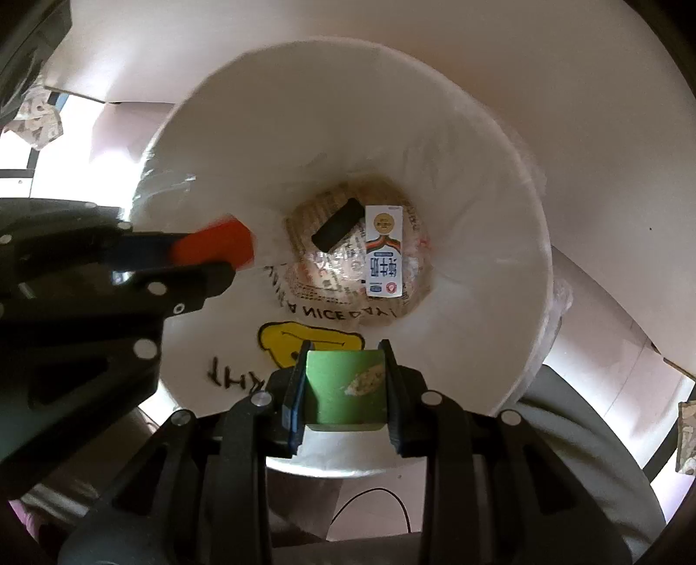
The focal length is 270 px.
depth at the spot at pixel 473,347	14.8 centimetres
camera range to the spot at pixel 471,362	14.1 centimetres
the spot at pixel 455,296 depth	21.1 centimetres
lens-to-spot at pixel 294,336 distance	27.1 centimetres
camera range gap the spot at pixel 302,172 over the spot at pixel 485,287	11.3 centimetres
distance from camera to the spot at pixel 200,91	10.6 centimetres
